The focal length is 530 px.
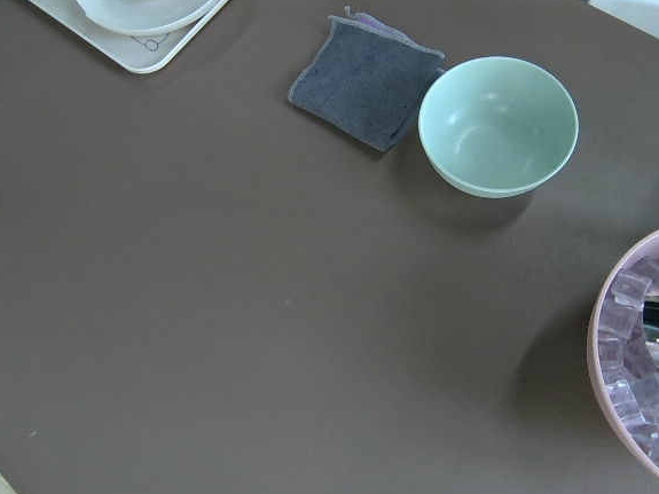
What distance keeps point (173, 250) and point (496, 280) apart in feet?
0.995

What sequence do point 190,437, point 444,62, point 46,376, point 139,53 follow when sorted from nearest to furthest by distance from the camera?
1. point 190,437
2. point 46,376
3. point 444,62
4. point 139,53

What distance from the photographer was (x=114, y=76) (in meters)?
0.593

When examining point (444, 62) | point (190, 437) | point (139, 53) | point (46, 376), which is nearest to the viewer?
point (190, 437)

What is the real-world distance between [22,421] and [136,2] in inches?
18.16

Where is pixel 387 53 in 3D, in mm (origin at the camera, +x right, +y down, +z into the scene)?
(61, -201, 544)

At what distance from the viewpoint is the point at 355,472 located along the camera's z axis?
1.418 feet

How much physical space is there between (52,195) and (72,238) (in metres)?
0.058

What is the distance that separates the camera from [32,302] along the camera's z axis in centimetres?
51.8

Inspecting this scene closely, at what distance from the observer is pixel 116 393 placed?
0.479 meters

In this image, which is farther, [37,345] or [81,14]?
[81,14]

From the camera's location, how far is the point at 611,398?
0.362 metres

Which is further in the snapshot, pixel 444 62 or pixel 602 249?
pixel 444 62

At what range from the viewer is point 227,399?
0.464 m

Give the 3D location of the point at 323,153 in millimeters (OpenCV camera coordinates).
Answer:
(-6, -94, 528)

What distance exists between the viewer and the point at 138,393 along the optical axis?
18.75 inches

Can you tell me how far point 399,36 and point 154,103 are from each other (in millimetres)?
271

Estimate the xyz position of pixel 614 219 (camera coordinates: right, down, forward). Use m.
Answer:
(0.255, -0.025, 0.466)

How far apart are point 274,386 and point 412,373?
119mm

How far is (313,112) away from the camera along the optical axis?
537mm

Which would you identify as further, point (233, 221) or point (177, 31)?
point (177, 31)

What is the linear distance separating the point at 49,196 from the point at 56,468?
26.4cm

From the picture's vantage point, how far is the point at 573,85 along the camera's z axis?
0.513 metres
